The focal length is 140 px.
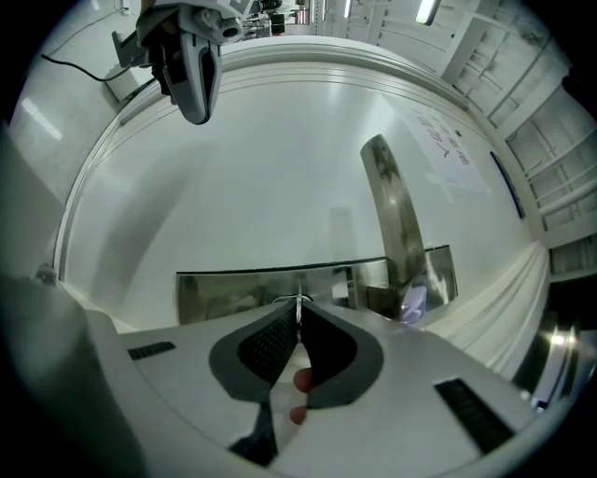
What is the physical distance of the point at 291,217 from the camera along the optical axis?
0.494 feet

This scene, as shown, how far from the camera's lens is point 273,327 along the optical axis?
0.246 ft

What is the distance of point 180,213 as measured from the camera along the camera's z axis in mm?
152

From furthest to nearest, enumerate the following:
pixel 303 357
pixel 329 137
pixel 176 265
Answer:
pixel 329 137 > pixel 176 265 > pixel 303 357

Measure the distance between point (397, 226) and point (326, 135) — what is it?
18.0cm

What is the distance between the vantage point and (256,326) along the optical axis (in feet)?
0.22

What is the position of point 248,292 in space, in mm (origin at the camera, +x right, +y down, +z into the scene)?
(-49, 54, 123)

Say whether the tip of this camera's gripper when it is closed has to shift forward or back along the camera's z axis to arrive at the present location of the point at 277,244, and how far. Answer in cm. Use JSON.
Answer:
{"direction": "forward", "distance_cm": 3.6}

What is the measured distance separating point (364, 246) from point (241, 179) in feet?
0.54

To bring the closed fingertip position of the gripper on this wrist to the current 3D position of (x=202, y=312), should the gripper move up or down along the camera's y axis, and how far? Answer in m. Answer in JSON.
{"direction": "down", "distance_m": 0.026}

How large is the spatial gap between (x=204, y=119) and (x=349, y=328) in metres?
0.23

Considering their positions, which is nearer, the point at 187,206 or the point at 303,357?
the point at 303,357

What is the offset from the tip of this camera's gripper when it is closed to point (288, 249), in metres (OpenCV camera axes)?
(-0.005, -0.038, 0.035)

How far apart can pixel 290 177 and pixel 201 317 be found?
185 millimetres

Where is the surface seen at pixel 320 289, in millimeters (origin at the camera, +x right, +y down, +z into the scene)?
(18, 50, 123)

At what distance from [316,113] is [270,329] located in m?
0.30

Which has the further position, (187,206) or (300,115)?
(300,115)

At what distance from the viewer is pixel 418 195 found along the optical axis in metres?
0.16

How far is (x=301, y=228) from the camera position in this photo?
0.15 meters

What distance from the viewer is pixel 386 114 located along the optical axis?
21.4 centimetres

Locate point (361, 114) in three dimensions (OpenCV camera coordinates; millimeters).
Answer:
(116, -229, 207)

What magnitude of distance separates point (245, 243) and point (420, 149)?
0.33 m

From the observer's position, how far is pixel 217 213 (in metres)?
0.15

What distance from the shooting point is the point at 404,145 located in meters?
0.19

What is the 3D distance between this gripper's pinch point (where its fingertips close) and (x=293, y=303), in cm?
0.8

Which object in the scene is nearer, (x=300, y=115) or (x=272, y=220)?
(x=272, y=220)

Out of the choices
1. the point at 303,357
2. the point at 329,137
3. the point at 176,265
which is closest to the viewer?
the point at 303,357
